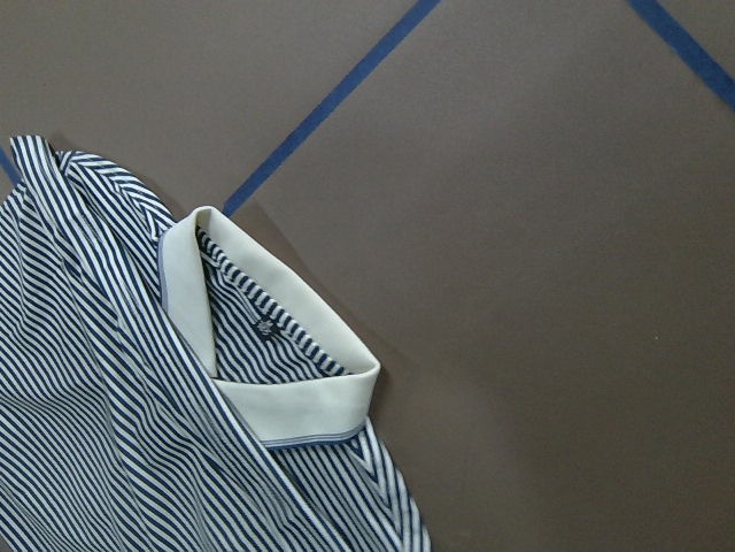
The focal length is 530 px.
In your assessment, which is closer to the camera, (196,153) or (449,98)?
(449,98)

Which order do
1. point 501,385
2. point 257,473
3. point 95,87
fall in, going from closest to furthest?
point 501,385 < point 257,473 < point 95,87

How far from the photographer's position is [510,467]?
11.53 inches

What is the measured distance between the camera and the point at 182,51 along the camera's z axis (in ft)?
1.197

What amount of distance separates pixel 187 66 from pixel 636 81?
281mm

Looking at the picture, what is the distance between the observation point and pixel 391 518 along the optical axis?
0.304 metres

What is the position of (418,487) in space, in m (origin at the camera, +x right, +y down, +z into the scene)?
(0.029, 0.125, 0.312)

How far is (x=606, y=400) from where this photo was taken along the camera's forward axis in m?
0.274

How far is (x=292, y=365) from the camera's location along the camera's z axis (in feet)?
1.052

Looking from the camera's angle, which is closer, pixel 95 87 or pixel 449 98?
pixel 449 98

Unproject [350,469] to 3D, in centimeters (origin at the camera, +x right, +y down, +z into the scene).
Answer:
(-1.1, 11.4, 30.9)

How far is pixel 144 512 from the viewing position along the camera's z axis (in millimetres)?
359

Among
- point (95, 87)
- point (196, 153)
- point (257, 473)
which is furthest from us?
point (95, 87)

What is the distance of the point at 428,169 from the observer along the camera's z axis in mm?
309

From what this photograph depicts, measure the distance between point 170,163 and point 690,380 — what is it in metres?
0.343

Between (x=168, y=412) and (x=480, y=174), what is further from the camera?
(x=168, y=412)

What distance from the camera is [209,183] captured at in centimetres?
36.3

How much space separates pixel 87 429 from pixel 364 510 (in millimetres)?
221

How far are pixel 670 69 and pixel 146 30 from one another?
33.5 centimetres

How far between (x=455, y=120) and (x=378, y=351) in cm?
14.2

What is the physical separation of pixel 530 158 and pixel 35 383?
38.5 centimetres

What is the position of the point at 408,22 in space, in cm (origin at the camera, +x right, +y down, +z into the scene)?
(2.3, -14.6, 30.9)

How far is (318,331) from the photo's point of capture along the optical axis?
0.315 m
